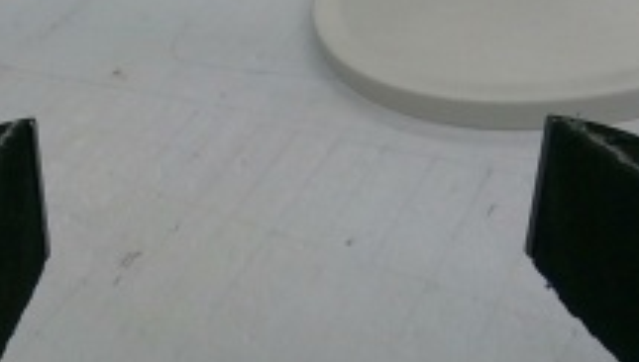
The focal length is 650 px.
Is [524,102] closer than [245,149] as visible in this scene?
Yes

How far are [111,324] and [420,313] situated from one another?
0.103m

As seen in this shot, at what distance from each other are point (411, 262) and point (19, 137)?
136mm

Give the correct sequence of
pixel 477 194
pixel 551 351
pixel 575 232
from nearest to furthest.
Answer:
pixel 575 232 < pixel 551 351 < pixel 477 194

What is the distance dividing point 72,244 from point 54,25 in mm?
237

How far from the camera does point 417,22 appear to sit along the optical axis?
0.890 ft

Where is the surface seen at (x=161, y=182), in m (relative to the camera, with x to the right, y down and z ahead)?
(-0.066, 0.001, 0.264)

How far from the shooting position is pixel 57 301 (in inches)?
9.10

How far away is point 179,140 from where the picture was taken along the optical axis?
0.281 meters

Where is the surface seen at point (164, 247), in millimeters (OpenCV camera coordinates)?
(-57, 25, 236)

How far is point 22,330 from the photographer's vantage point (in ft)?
0.740

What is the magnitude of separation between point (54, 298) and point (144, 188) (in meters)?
0.057

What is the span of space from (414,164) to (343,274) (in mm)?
50

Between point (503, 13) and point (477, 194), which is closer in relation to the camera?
point (477, 194)

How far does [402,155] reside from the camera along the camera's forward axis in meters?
0.236

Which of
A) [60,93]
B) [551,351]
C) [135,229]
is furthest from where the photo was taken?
[60,93]

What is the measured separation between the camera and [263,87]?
0.292 meters

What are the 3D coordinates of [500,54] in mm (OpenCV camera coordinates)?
(64, -46, 241)

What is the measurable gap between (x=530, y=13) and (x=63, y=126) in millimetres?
225

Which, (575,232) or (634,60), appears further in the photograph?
(634,60)

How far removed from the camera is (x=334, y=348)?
0.189m

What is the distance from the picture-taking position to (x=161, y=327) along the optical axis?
21.0 cm

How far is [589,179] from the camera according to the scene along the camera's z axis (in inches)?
3.75
